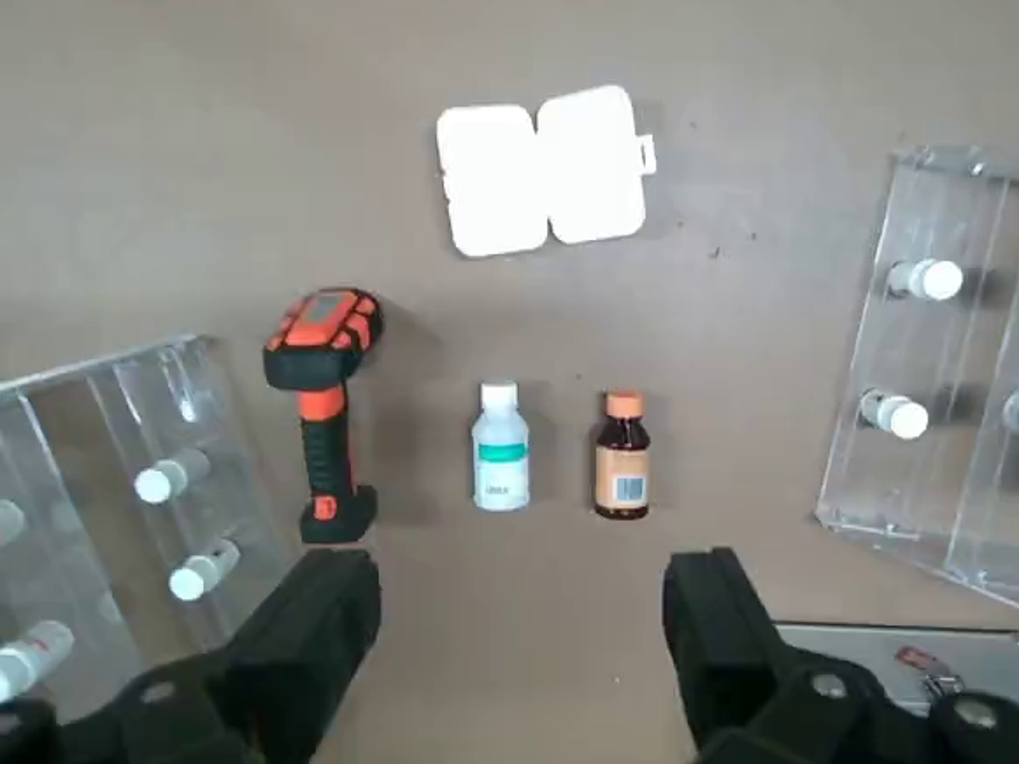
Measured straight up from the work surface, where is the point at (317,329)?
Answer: It's 7.5 cm up.
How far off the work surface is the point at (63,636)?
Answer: It's 9.9 cm up.
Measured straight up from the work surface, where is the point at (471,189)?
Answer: Its height is 2.7 cm.
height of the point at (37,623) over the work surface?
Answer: Its height is 9.9 cm.
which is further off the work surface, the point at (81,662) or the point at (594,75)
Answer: It's the point at (81,662).
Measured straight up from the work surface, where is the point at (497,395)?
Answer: It's 3.1 cm up.
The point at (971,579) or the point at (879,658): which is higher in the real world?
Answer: It's the point at (879,658).
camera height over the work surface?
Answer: It's 55.7 cm up.
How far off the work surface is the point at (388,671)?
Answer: Its height is 0.0 cm.
